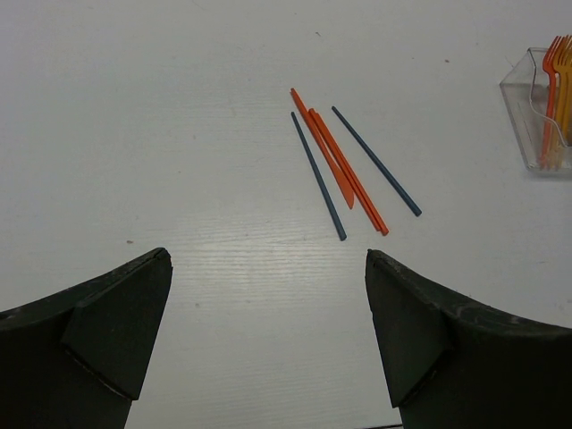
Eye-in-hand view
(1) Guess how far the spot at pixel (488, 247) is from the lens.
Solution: 0.435 meters.
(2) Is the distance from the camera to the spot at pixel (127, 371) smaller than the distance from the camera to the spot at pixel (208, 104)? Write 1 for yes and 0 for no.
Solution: 1
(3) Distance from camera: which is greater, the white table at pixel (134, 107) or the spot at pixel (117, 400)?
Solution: The white table at pixel (134, 107).
